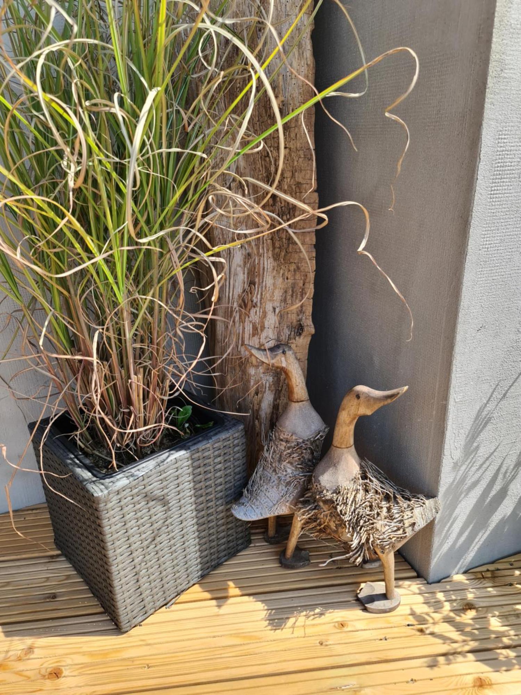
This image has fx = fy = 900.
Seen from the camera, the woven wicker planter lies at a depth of 1.71 metres.
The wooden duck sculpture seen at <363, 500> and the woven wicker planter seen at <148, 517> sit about 0.41 metres from each other.
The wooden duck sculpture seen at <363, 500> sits 1.72 metres from the camera.
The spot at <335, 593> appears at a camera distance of 1.82 metres.
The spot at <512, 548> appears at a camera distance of 1.92 metres.
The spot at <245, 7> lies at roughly 1.72 metres from the camera.
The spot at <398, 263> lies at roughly 1.73 metres from the camera.
